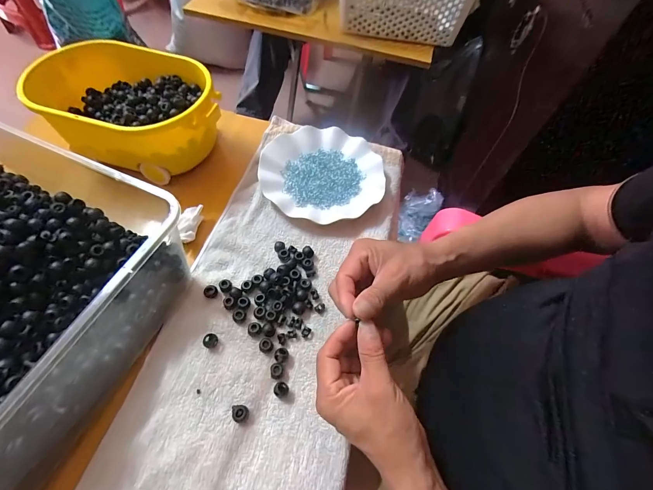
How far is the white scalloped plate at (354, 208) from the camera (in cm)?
47.2
